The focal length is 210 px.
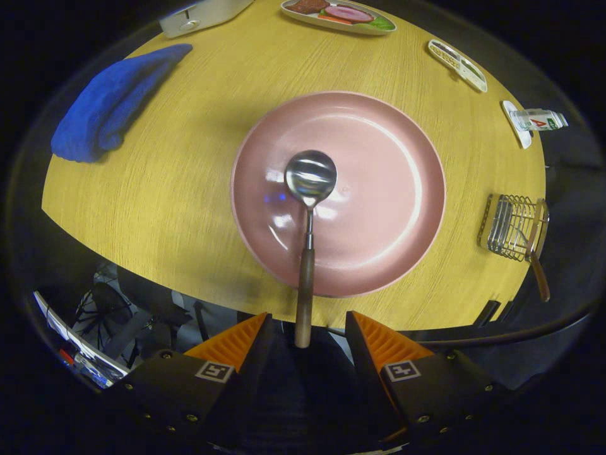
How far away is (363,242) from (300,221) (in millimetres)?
68

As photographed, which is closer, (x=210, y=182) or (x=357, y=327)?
(x=357, y=327)

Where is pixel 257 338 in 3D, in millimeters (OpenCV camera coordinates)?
(-28, 74, 104)

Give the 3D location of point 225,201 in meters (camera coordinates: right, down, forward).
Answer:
(-0.073, -0.028, 0.183)

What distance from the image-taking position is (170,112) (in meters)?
0.16

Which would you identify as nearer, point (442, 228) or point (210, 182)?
point (210, 182)

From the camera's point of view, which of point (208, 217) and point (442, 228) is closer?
point (208, 217)

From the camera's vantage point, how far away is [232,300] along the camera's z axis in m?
0.20

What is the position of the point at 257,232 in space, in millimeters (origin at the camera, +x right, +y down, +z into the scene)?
(-39, 4, 177)

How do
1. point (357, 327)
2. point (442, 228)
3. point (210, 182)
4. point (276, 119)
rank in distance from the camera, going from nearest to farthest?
point (357, 327)
point (276, 119)
point (210, 182)
point (442, 228)

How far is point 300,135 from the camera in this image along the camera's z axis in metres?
0.17

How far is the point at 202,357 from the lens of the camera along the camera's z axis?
75mm

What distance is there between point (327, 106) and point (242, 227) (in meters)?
0.15

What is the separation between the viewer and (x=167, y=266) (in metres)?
0.18

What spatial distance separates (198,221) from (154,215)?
5.3cm

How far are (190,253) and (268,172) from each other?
11.7cm

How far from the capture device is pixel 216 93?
0.16 m

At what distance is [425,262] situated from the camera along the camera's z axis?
0.741 feet

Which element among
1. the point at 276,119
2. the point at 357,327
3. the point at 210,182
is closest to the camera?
the point at 357,327

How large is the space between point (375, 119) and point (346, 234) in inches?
5.36

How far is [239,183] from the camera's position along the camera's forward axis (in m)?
0.16

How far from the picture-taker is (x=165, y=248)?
0.18 metres

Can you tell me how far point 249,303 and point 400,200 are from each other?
0.20 metres
